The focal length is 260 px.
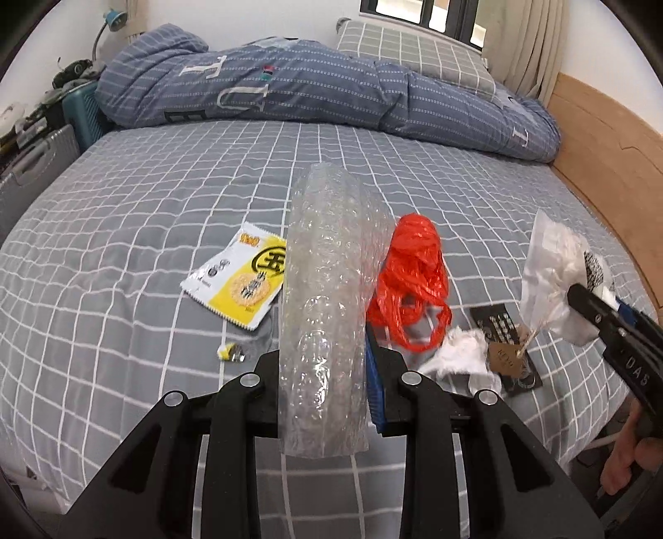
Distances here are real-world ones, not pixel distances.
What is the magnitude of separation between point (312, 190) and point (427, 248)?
153 millimetres

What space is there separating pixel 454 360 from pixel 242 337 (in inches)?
6.99

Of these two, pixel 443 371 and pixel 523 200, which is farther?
pixel 523 200

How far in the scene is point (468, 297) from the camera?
0.853ft

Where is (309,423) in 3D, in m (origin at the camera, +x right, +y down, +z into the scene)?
(-0.006, 0.047, 0.069)

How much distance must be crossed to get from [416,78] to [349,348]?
31.31 inches

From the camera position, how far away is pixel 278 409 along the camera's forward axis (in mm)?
71

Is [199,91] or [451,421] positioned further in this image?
[199,91]

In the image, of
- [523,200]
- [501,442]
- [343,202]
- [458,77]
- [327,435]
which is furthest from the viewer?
[458,77]

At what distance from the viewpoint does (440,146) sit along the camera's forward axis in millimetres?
668

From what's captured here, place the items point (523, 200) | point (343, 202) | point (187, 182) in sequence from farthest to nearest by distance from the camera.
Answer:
1. point (523, 200)
2. point (187, 182)
3. point (343, 202)

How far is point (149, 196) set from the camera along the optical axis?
325 millimetres

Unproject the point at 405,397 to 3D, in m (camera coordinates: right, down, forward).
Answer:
(0.024, 0.039, 0.071)

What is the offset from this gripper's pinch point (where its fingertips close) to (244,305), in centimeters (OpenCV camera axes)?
(-7.3, -0.7, 7.9)

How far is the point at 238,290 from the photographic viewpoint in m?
0.220

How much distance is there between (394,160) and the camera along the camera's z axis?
52.7 cm

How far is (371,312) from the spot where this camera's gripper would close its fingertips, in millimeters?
91

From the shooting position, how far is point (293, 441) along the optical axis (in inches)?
2.58

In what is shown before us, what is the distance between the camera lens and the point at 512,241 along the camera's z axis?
356 millimetres

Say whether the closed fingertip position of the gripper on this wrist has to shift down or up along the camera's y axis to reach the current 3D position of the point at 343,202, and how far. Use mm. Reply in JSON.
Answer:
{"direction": "up", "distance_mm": 67}

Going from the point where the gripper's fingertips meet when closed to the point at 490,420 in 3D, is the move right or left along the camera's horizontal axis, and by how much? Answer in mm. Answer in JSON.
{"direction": "right", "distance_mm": 46}

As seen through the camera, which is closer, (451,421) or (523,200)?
(451,421)

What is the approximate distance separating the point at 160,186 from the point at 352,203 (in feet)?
1.309

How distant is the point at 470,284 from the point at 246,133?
1.914 ft

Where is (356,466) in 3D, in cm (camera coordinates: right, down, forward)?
(2.0, 13.6, 14.0)

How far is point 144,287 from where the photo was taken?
212 mm

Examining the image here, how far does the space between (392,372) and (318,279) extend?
0.141 feet
